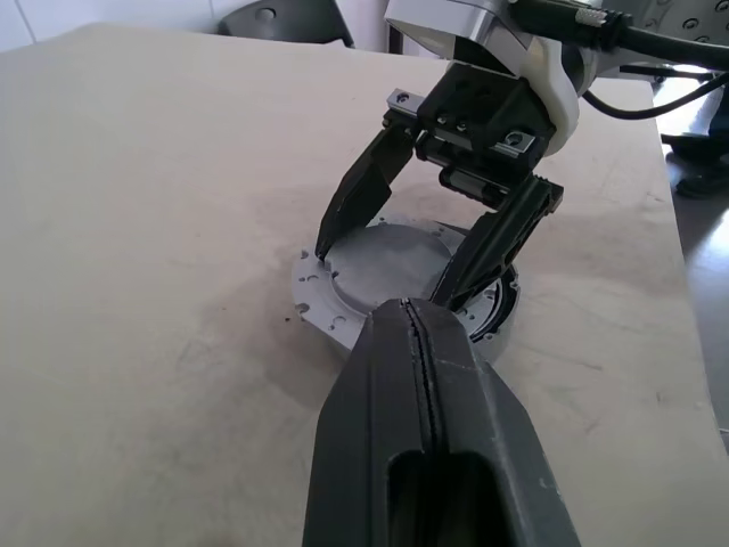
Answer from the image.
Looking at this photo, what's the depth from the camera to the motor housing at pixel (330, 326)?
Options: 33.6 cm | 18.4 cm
18.4 cm
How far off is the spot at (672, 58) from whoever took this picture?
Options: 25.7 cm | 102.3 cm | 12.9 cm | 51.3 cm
12.9 cm
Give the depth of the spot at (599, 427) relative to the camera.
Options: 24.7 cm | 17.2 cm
17.2 cm
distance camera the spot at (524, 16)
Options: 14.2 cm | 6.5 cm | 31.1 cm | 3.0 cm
14.2 cm
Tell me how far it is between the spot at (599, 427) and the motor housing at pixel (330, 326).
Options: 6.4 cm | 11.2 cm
11.2 cm
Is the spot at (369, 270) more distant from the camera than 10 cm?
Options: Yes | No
Yes
